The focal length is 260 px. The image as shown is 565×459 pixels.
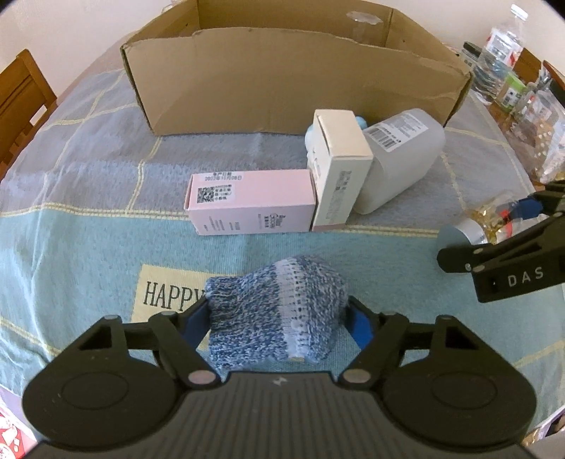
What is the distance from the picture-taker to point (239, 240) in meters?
0.180

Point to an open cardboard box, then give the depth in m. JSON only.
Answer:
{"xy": [283, 81], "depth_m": 0.173}

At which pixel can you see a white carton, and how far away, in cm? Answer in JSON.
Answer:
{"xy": [339, 166], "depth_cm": 12.4}

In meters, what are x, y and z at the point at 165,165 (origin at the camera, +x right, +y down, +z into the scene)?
(-0.100, -0.063, 0.209)

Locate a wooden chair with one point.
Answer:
(21,102)

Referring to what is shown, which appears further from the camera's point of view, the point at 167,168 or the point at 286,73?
the point at 167,168

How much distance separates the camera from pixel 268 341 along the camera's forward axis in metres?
0.121

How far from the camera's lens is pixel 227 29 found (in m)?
0.131

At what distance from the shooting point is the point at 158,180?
202mm

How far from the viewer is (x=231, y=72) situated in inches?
6.48

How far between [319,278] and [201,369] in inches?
3.11

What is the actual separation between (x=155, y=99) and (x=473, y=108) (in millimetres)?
433

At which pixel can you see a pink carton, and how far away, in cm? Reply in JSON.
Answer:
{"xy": [251, 201], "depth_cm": 15.1}

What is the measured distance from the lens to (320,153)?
0.455 feet

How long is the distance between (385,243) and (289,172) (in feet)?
0.284

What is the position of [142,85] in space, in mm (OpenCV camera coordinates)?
(-116, -128, 171)

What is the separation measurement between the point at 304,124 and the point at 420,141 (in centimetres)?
10.2

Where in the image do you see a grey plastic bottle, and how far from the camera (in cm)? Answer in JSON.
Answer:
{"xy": [399, 159], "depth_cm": 14.8}

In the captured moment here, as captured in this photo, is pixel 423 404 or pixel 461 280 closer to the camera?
pixel 423 404

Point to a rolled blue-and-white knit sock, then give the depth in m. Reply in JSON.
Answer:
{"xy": [279, 311], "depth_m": 0.123}

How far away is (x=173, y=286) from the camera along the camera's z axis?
0.536ft

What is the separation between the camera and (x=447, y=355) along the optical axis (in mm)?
61

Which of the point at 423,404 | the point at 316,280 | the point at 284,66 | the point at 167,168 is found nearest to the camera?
the point at 423,404
